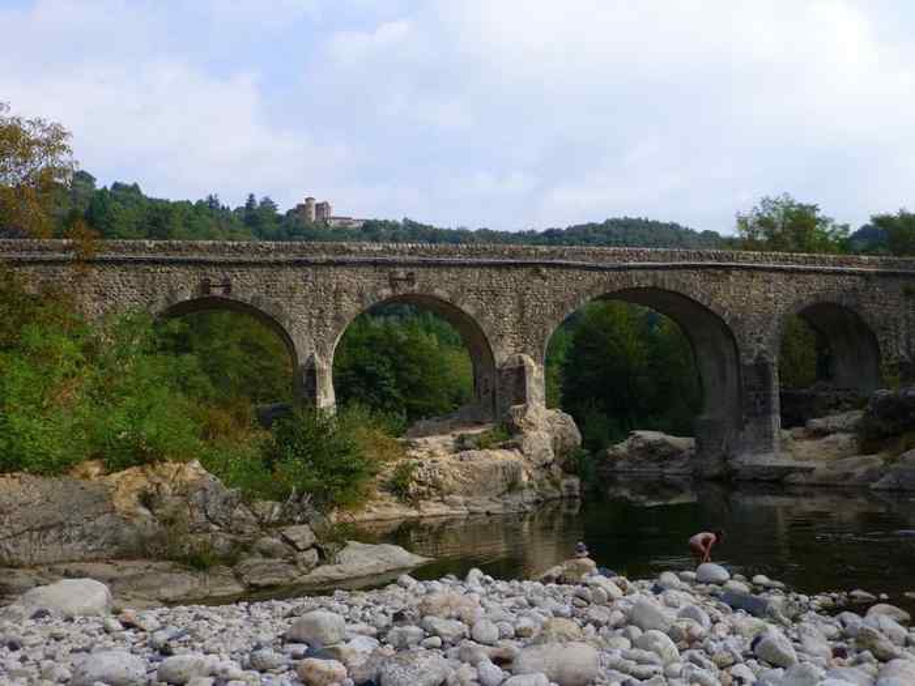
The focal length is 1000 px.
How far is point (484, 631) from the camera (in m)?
8.945
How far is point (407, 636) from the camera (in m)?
8.891
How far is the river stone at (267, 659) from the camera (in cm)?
818.0
